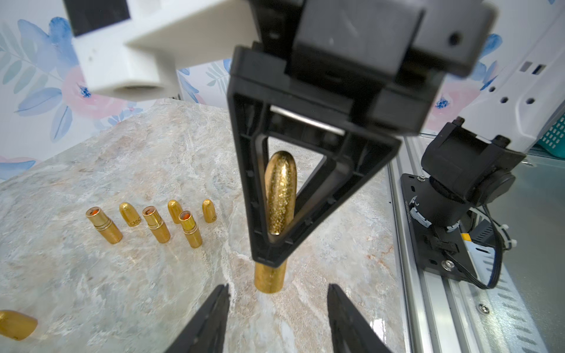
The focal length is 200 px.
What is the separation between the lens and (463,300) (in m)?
0.25

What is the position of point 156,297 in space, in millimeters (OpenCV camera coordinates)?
(-151, 138, 245)

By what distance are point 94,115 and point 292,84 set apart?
2.219 feet

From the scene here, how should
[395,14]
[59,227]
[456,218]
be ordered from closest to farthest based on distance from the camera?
[395,14] < [456,218] < [59,227]

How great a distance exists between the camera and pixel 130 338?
0.22m

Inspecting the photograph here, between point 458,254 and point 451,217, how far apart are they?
4.8 centimetres

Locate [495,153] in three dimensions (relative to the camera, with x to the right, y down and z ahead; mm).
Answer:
(236, -26, 214)

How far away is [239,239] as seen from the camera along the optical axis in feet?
1.01

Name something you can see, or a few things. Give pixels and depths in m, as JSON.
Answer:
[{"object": "lipstick", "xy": [279, 195], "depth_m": 0.103}]

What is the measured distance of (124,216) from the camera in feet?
1.00

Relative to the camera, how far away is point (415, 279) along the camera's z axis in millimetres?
267

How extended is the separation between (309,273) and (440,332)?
0.16 m

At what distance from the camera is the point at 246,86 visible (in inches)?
2.64

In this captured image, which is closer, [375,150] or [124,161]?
[375,150]

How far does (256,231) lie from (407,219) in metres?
0.34

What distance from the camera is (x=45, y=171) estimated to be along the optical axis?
407 millimetres

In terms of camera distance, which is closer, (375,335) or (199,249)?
(375,335)

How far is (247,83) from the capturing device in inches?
2.64
